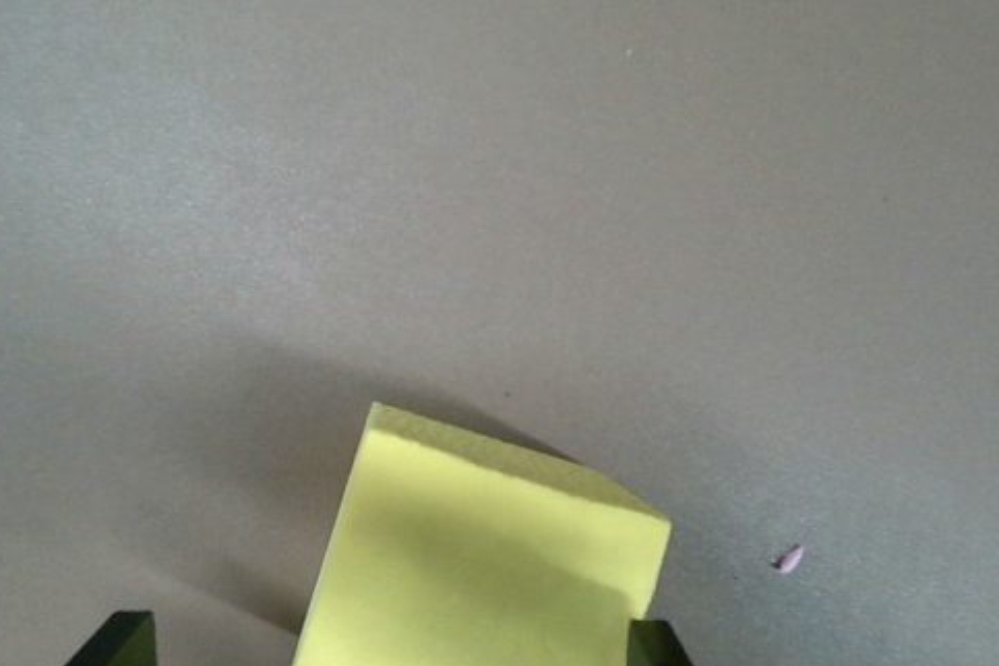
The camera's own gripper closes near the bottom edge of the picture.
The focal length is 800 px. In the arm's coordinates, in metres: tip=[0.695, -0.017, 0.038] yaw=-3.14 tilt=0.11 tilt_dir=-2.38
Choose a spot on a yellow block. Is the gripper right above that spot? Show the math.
Yellow block: at (474, 648)
Going straight down, the gripper lands at: (392, 659)
Offset right in the picture ≈ 0.015 m
Offset up in the picture ≈ 0.008 m
Picture right, in the arm's axes = (cos(yaw), sin(yaw)) = (cos(-3.14), sin(-3.14)) = (-1.000, -0.002)
Picture up, in the arm's axes = (-sin(yaw), cos(yaw)) = (0.002, -1.000)
Move = offset right × picture right + offset up × picture up = 0.015 × (-1.000, -0.002) + 0.008 × (0.002, -1.000) = (-0.015, -0.008) m
Goal = tip + move = (0.695, -0.017) + (-0.015, -0.008) = (0.680, -0.025) m
Length of the move = √((-0.015)² + (-0.008)²) = 0.017 m
Lined up (within 0.02 m)? 0.017 < 0.02, so yes
